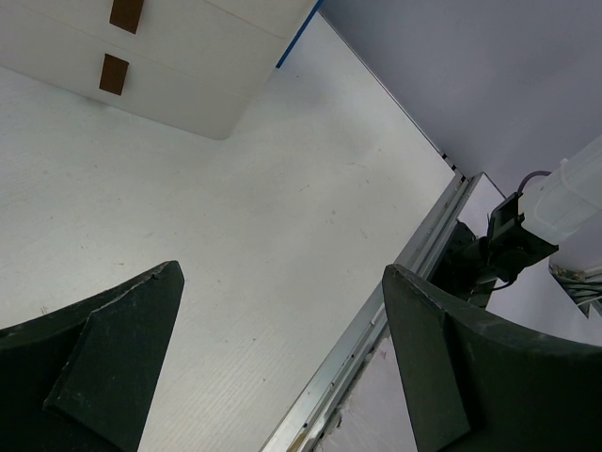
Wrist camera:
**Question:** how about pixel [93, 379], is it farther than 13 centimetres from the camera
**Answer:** no

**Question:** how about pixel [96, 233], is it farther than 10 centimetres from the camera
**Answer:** yes

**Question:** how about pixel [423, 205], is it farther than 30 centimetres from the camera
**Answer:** yes

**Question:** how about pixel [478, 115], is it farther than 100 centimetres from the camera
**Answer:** no

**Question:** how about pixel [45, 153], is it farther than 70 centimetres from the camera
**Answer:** no

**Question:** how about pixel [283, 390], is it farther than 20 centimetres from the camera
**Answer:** yes

